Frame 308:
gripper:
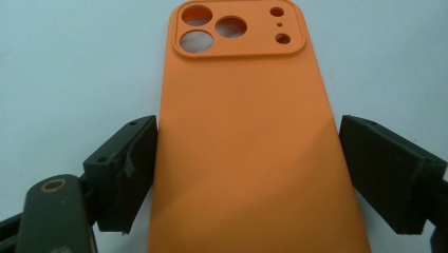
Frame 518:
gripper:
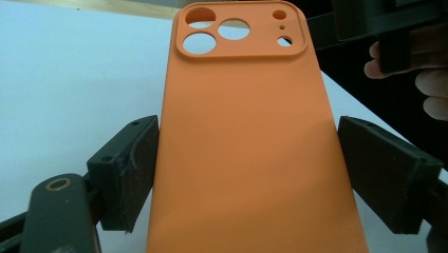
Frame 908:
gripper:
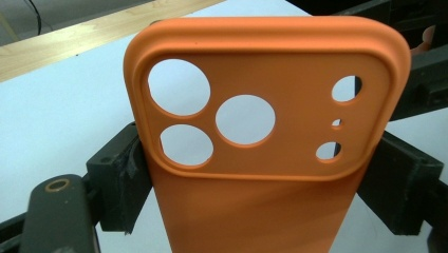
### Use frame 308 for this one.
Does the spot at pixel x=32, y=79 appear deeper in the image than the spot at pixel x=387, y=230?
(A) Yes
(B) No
A

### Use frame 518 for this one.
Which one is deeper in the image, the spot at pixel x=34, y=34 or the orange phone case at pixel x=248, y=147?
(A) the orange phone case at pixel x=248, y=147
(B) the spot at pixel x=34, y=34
B

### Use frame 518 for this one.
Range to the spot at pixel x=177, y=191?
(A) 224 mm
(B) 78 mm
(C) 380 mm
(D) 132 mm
B

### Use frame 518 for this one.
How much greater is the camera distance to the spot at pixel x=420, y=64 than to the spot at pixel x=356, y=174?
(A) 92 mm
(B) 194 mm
A

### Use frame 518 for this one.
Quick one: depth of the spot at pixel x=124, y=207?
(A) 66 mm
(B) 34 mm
A

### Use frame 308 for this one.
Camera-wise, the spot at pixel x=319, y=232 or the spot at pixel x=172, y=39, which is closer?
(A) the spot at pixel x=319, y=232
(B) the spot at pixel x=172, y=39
A

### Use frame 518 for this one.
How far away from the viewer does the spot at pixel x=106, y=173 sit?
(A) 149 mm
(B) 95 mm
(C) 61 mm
C

